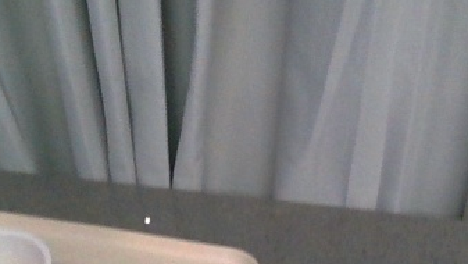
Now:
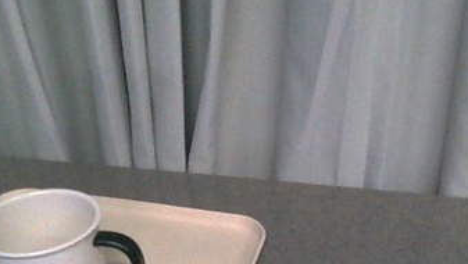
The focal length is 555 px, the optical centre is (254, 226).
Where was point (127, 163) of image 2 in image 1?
[102, 175]
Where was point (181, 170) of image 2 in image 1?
[164, 185]
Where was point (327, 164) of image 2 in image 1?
[334, 181]
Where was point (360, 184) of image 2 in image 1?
[372, 204]
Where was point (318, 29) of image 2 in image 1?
[327, 26]
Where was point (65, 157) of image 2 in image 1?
[33, 168]
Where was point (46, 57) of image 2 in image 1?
[5, 54]
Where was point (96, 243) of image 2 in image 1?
out of view
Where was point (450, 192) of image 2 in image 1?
out of view
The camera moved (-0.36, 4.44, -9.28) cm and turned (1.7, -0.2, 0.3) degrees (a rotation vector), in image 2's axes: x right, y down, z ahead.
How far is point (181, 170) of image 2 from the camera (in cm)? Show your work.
In image 1: (164, 185)
Lens distortion: small
Without the rotation = (164, 185) rotated by (-1.7, 0.2, -0.3) degrees = (166, 202)
Shift in y = 202 - 170 = 32 px
Pixels from centre = 202 - 226 = -24 px
Depth = (focal length × move down - pixels from centre × move ahead) / shift = (555 × 4.44 - (-24) × (-9.28)) / 32 = (2464.2 - 222.72) / 32 = 2241.48 / 32 = 70.0 cm
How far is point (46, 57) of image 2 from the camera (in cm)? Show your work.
In image 1: (5, 54)
Lens distortion: small
Without the rotation = (5, 54) rotated by (-1.7, 0.2, -0.3) degrees = (9, 73)
Shift in x = 9 - 46 = -37 px
Pixels from centre = 9 - 254 = -245 px
Depth = (focal length × move right - pixels from centre × move ahead) / shift = (555 × (-0.36) - (-245) × (-9.28)) / (-37) = (-199.8 - 2273.6) / (-37) = -2473.4 / (-37) = 66.8 cm
